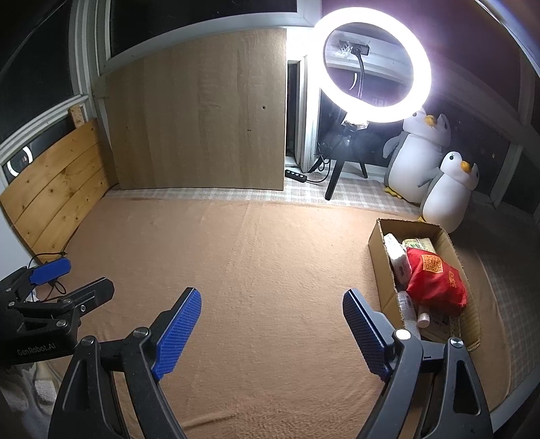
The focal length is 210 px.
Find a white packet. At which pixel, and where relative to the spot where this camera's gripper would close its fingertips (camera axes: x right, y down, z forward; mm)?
(396, 255), offset (184, -6, 138)

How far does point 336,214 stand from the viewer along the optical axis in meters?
0.452

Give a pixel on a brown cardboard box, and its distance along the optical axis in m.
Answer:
(379, 256), 0.320 m

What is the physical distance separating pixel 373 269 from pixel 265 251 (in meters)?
0.203

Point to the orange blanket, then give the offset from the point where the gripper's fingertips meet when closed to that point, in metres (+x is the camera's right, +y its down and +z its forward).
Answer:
(263, 270), offset (-0.014, 0.026, 0.225)

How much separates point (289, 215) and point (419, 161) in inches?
14.50

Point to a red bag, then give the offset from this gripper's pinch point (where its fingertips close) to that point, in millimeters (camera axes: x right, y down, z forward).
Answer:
(435, 280), offset (234, 29, 94)

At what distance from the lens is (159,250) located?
38.8 centimetres

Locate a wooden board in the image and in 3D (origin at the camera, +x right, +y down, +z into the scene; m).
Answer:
(198,111), at (-0.176, -0.299, 0.425)

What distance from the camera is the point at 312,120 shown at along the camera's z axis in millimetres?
483

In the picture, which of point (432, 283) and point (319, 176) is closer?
point (432, 283)

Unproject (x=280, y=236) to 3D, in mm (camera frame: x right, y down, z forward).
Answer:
(18, 5, 408)

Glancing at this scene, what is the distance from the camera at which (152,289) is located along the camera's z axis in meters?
0.323

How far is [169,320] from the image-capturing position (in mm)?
78

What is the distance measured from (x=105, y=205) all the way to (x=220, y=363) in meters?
0.605

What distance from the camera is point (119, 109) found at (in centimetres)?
41.7

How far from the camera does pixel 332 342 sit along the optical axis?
26.1cm

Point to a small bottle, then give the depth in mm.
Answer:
(407,304), 253 mm

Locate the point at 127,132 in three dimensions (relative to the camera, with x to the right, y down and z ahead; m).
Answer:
(-0.432, -0.306, 0.460)

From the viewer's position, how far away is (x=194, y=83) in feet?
1.254

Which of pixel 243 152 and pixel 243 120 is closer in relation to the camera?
pixel 243 120

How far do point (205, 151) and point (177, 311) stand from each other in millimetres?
487

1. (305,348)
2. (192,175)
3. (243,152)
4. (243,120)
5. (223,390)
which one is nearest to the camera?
(223,390)
